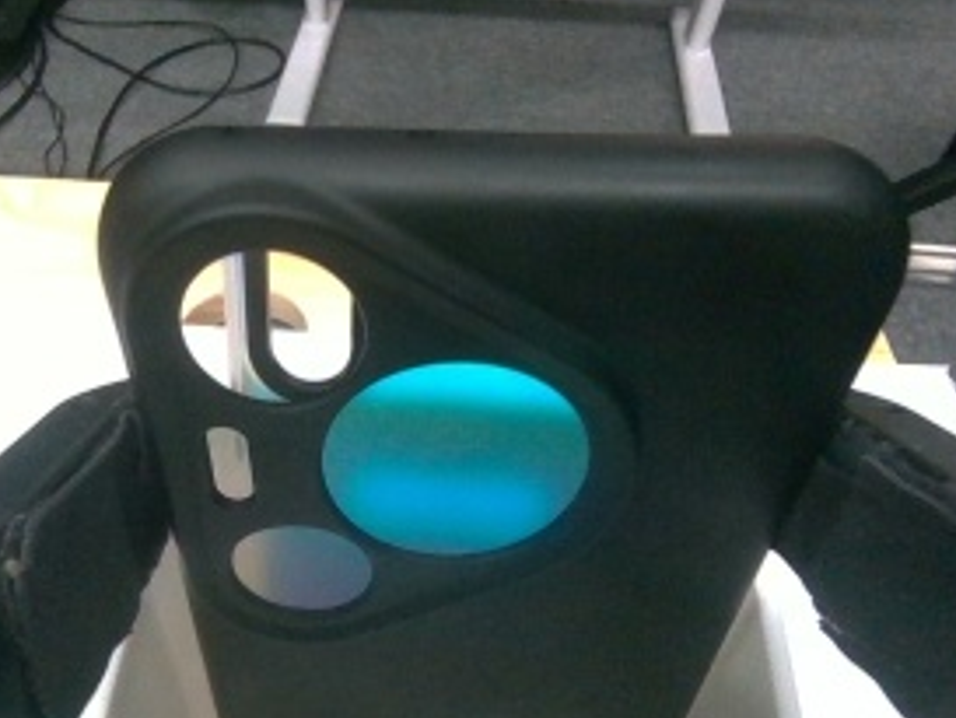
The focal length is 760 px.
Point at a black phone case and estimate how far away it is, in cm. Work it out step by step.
Position in the image: (527, 488)
Edge pixels: (159, 465), (807, 465)
Size in pixels = 807 - 159 = 648 px
True size ≈ 6.9 cm
Depth = focal length * true size / size in pixels = 760 * 6.9 / 648 = 8.1 cm
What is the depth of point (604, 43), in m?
1.573
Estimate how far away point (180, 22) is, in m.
1.590
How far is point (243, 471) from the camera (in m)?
0.082
